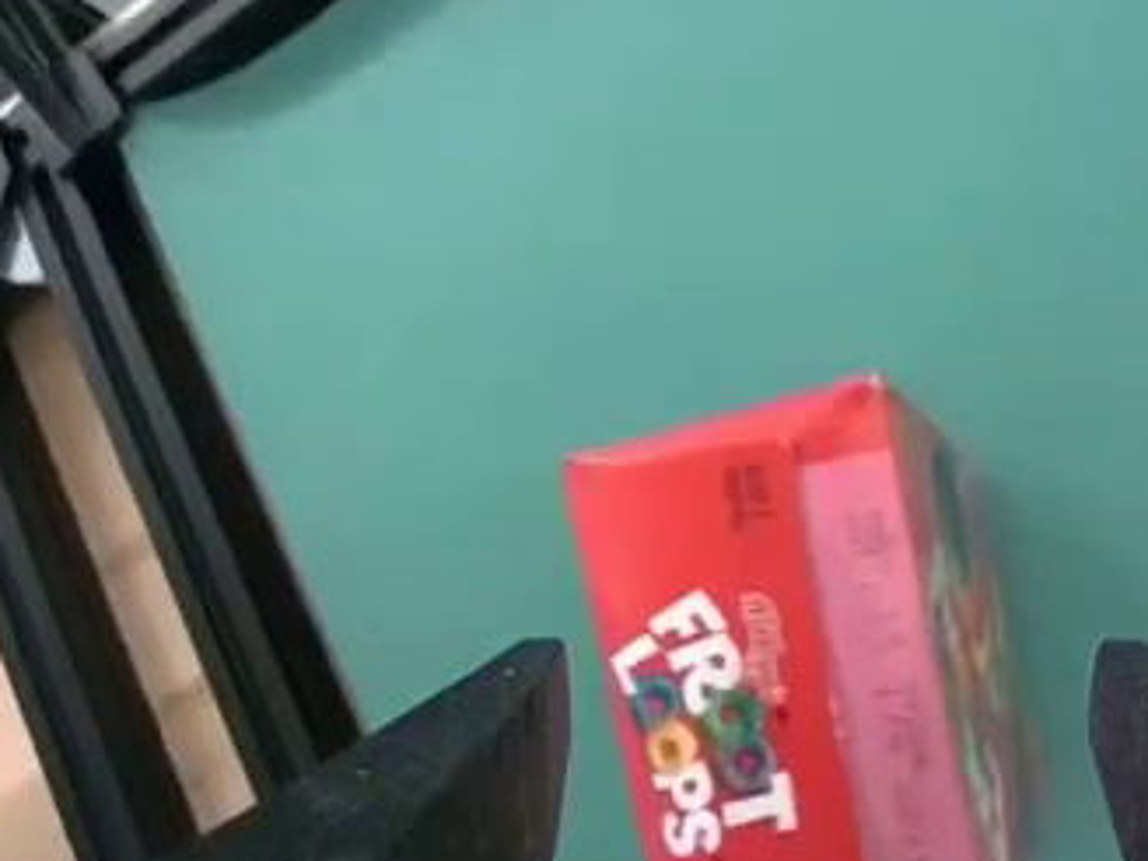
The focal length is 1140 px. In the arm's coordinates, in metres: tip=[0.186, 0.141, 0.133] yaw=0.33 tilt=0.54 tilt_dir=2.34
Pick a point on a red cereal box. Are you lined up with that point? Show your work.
Red cereal box: pixel (806, 708)
Going straight down, the gripper lands at: (869, 679)
Offset right in the picture ≈ -0.008 m
Offset up in the picture ≈ -0.004 m
Picture right, in the arm's axes = (cos(yaw), sin(yaw)) = (cos(0.33), sin(0.33)) = (0.946, 0.324)
Picture up, in the arm's axes = (-sin(yaw), cos(yaw)) = (-0.324, 0.946)
Move = offset right × picture right + offset up × picture up = -0.008 × (0.946, 0.324) + (-0.004) × (-0.324, 0.946) = (-0.006, -0.006) m
New position = tip + move = (0.186, 0.141) + (-0.006, -0.006) = (0.180, 0.135) m
Length of the move = √((-0.006)² + (-0.006)²) = 0.008 m
Lined up (within 0.02 m)? 0.008 < 0.02, so yes
